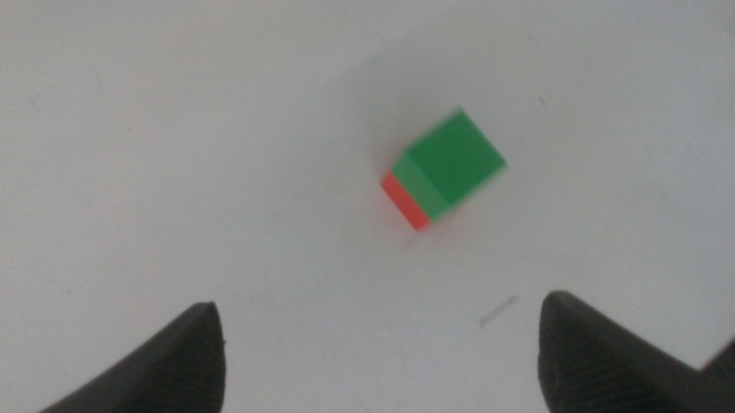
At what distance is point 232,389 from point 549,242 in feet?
0.88

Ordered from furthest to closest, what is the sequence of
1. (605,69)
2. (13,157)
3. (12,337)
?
(605,69), (13,157), (12,337)

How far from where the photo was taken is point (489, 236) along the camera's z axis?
1.377 feet

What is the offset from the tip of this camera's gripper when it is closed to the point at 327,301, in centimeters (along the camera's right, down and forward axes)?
(-3.8, 4.2, 27.7)

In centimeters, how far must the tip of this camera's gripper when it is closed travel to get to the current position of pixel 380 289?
28.5

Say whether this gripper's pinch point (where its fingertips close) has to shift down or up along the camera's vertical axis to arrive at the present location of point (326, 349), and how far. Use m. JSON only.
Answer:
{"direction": "down", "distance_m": 0.076}

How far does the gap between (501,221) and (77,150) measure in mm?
340

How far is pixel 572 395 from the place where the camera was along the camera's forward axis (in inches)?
4.02

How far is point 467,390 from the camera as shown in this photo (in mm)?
383

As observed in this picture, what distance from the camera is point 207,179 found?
412 mm

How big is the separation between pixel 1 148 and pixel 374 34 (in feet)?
1.02

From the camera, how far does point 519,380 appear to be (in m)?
0.39

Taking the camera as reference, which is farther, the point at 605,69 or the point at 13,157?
the point at 605,69

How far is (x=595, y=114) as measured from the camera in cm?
45.5

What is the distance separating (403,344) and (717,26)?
1.368 ft

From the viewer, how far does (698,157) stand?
0.45m

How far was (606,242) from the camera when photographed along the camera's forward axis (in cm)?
42.4

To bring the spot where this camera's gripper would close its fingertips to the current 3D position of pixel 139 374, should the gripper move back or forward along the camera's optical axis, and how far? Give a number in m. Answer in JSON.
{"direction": "back", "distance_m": 0.034}

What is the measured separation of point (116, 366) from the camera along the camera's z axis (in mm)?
89

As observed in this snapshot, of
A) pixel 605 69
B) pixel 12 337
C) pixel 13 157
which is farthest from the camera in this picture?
pixel 605 69

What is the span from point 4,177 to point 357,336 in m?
0.29

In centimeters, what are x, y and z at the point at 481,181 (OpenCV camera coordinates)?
(6.5, -1.6, 31.0)

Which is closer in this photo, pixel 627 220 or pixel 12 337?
pixel 12 337

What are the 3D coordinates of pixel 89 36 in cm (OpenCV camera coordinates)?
(-23.4, -14.3, 43.1)

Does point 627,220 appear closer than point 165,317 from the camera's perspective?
No

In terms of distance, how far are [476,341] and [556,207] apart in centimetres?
13.1

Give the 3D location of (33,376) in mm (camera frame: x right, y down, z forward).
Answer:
(-238, 118, 365)
